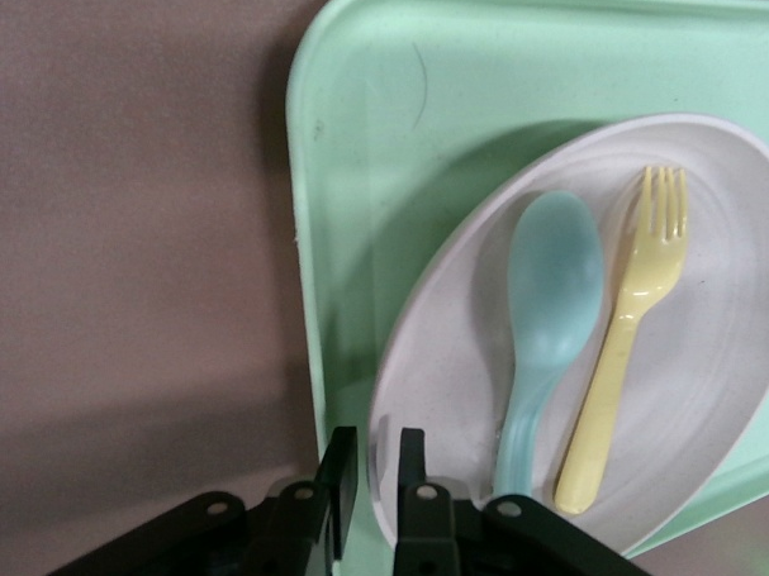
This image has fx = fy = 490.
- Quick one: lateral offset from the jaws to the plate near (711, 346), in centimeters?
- Right 14.3 centimeters.
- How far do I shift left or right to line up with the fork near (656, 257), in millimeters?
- Right 95 millimeters.
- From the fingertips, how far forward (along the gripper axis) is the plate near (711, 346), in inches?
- 2.1 inches.
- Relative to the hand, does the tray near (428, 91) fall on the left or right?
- Right.
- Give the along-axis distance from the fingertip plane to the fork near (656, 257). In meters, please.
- 0.010 meters.
